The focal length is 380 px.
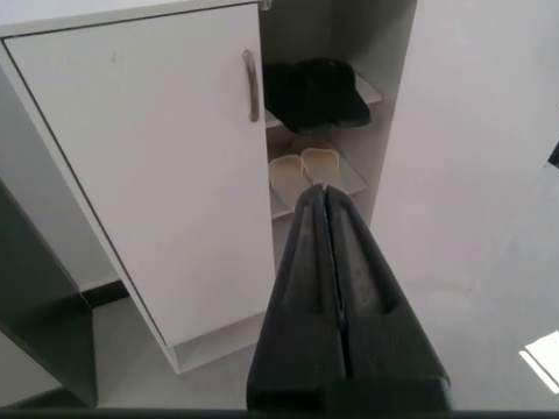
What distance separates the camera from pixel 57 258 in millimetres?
885

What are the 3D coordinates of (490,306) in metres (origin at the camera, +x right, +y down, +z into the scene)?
(0.567, 0.261, 0.987)

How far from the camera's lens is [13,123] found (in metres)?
0.667

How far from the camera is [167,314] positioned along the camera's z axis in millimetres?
731

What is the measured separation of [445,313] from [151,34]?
927 mm

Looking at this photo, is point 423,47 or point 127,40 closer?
point 127,40

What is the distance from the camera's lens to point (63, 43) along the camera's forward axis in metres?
0.376

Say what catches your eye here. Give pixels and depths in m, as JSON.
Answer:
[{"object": "cream slippers", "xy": [299, 174], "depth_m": 0.806}]

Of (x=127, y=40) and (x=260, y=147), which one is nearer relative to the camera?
(x=127, y=40)

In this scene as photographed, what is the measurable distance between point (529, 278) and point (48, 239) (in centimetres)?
124.2

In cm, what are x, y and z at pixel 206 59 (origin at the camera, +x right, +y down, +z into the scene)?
(-8.3, -17.1, 43.7)

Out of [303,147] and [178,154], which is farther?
[303,147]

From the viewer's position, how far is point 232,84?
0.468 meters

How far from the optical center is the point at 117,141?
1.504 ft

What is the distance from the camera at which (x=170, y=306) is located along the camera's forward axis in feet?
2.358

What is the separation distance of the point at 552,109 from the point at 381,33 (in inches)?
12.53

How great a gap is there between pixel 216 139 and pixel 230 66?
0.097 metres

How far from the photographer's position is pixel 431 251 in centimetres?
86.9
